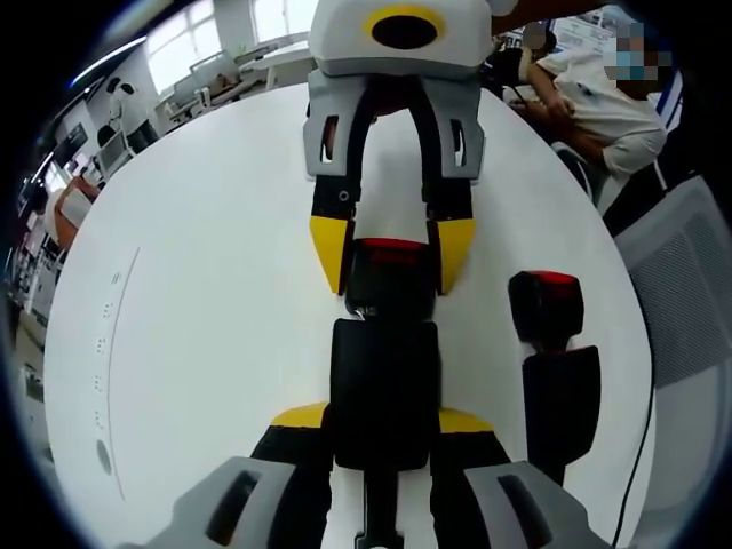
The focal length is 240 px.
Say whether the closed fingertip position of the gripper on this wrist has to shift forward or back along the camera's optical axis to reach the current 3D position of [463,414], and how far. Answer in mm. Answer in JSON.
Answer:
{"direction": "back", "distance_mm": 23}

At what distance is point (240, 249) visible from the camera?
0.167 metres

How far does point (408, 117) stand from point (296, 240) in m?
0.244

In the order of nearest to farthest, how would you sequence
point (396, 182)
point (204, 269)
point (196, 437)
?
1. point (196, 437)
2. point (204, 269)
3. point (396, 182)

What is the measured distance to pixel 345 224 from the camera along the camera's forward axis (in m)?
0.129

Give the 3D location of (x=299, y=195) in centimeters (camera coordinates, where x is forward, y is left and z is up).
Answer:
(19.1, 6.7, 8.7)

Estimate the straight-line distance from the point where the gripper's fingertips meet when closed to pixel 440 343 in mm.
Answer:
51

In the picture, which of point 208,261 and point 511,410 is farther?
point 208,261

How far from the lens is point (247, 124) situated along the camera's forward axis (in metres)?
0.281

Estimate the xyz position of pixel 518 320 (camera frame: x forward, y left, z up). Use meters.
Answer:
(0.133, -0.090, -0.016)

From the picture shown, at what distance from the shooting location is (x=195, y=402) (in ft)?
0.387

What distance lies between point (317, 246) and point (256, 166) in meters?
0.170

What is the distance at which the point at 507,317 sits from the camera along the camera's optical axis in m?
0.144

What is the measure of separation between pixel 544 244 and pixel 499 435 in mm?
158

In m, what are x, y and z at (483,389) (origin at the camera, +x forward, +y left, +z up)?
(0.126, -0.063, -0.056)

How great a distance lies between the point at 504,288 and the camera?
153mm

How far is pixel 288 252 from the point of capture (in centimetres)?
16.5

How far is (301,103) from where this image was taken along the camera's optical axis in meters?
0.303

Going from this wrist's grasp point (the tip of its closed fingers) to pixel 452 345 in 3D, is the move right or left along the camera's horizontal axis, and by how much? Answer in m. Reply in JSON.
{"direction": "right", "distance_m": 0.042}

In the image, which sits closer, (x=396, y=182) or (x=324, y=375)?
(x=324, y=375)

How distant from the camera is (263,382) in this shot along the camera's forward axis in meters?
0.127

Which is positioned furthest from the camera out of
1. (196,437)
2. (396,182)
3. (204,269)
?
(396,182)

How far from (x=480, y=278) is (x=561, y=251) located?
3.89 inches

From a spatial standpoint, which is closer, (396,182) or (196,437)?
(196,437)

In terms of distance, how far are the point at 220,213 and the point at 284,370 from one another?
16.3 centimetres

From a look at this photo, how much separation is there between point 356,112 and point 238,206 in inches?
5.69

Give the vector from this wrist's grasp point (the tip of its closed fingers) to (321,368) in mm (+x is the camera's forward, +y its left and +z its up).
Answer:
(16, 34, 17)
